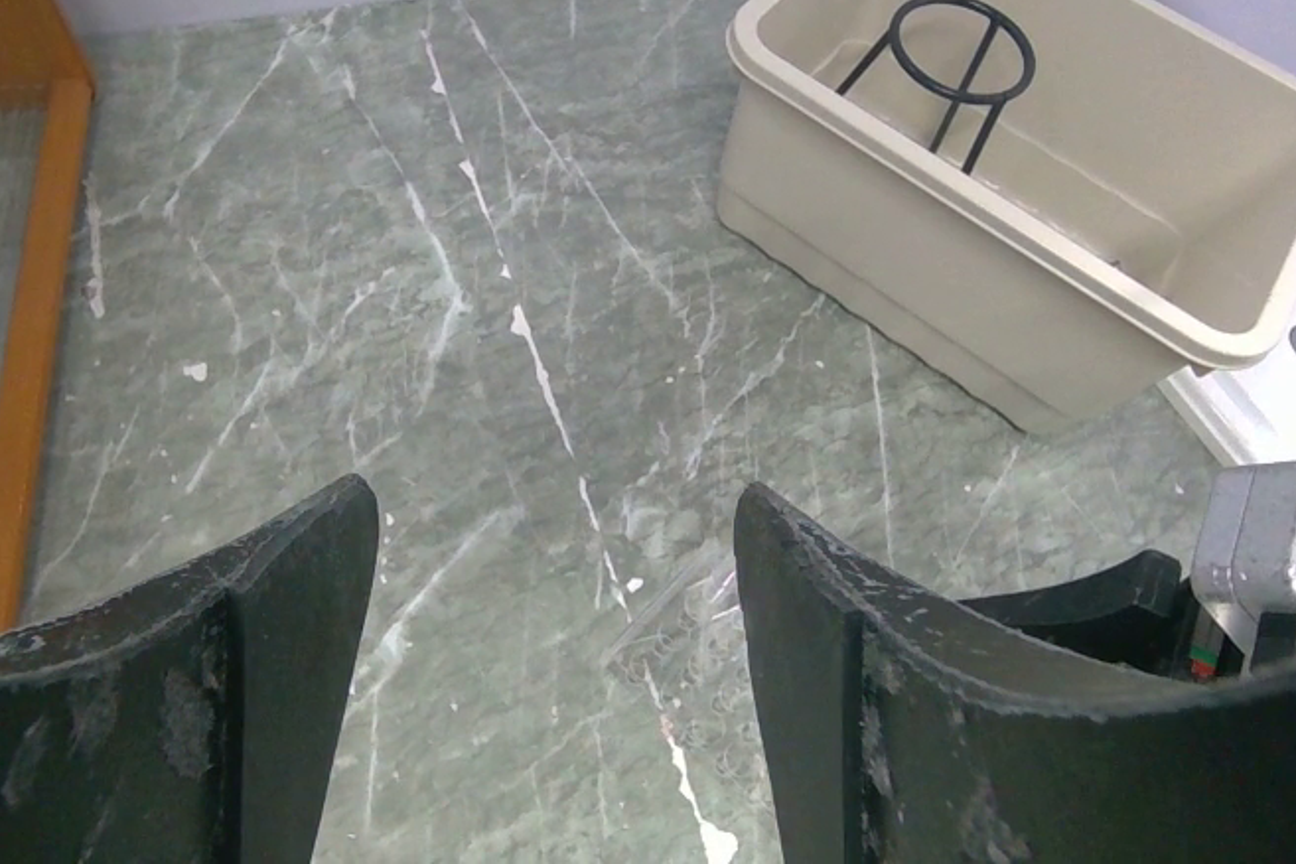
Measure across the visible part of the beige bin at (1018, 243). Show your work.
True size ≈ 28.9 cm
Edges: (732, 19), (1289, 324)
Size in pixels = √((1289 − 732)² + (324 − 19)²) = 635 px
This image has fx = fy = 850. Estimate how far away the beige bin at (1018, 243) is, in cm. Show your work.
Distance from the camera = focal length × true size / size in pixels = 850 × 28.9 / 635 = 38.7 cm
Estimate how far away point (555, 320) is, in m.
0.498
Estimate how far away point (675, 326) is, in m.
0.507
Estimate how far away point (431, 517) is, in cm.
43.5
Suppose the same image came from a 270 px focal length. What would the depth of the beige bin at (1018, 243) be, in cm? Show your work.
Distance from the camera = focal length × true size / size in pixels = 270 × 28.9 / 635 = 12.3 cm
